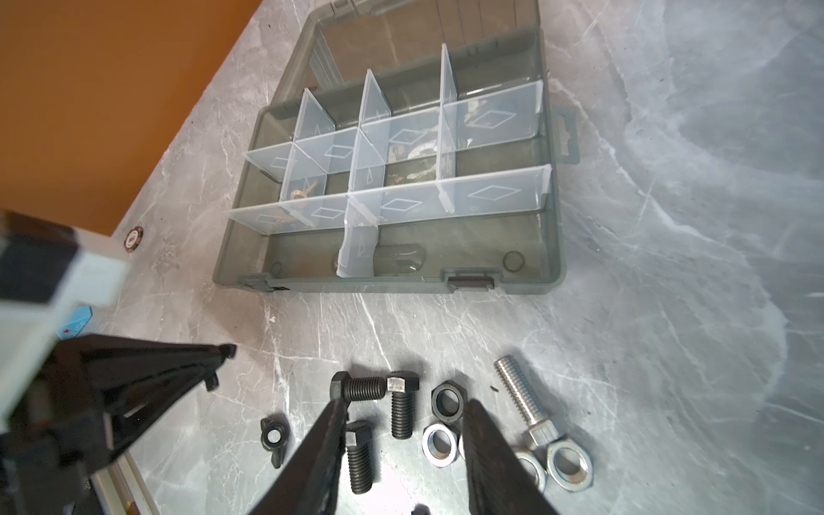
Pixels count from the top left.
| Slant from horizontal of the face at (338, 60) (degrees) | 1 |
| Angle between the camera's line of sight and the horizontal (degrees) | 63 |
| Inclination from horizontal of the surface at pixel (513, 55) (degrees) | 84 |
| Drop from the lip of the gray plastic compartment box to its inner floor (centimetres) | 4.6 |
